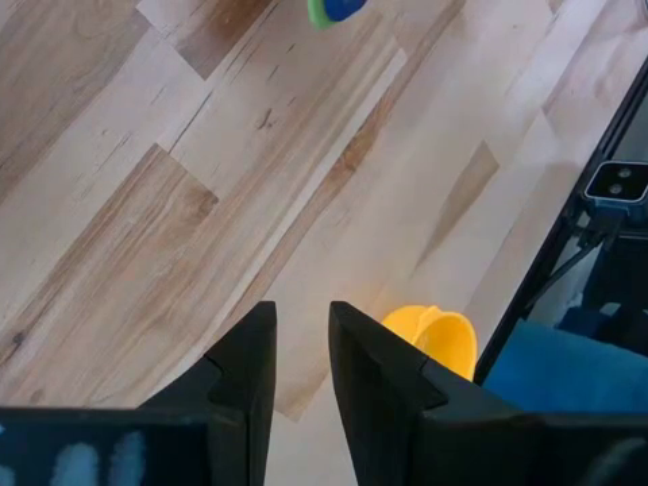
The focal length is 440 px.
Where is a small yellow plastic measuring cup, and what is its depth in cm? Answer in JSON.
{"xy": [434, 330], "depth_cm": 29.2}
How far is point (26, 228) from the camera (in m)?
0.187
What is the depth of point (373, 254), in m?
0.291
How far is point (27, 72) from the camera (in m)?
0.178
